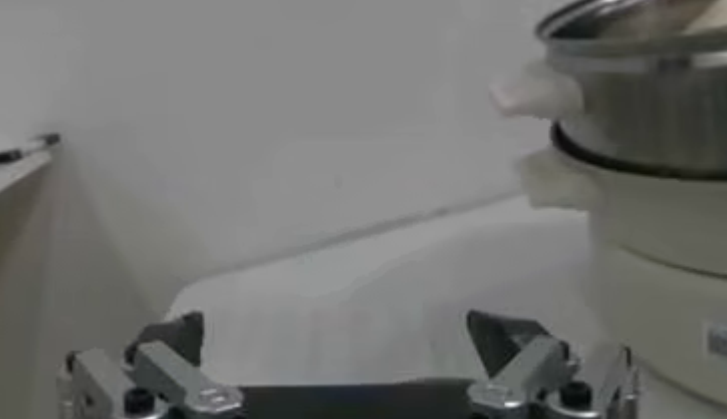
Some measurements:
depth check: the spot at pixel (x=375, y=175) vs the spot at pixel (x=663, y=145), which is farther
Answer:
the spot at pixel (x=375, y=175)
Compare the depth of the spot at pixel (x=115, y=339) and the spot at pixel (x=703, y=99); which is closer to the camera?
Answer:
the spot at pixel (x=703, y=99)
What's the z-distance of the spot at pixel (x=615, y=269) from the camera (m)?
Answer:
about 0.419 meters
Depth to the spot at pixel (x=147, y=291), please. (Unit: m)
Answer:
about 0.815 meters
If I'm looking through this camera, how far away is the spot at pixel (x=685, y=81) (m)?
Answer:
about 0.323 meters
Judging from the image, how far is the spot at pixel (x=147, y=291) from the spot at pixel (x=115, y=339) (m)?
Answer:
about 0.083 meters
